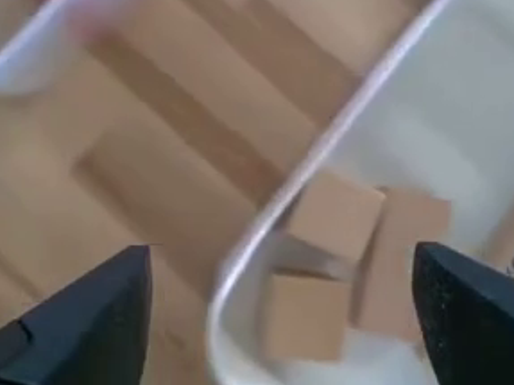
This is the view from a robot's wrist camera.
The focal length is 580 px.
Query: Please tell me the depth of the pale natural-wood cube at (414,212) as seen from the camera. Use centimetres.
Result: 25.0cm
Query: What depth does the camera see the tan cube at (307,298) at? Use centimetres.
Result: 22.1cm
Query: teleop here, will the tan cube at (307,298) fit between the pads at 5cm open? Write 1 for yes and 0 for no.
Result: 1
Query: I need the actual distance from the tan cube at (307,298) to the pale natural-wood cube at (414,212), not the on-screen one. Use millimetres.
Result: 65mm
